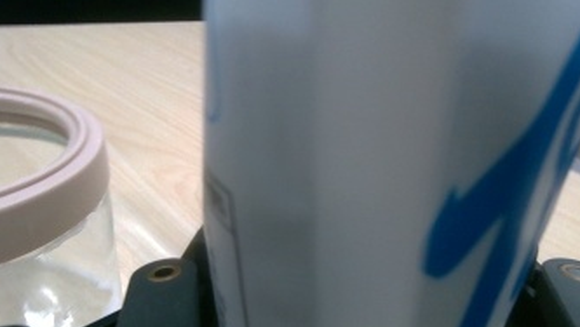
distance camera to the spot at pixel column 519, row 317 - 2.9 inches
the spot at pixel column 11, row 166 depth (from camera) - 5.5 inches
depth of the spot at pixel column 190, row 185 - 10.4 inches
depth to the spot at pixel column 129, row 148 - 11.5 inches
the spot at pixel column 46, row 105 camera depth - 5.3 inches
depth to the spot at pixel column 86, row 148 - 4.6 inches
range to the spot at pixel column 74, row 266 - 4.8 inches
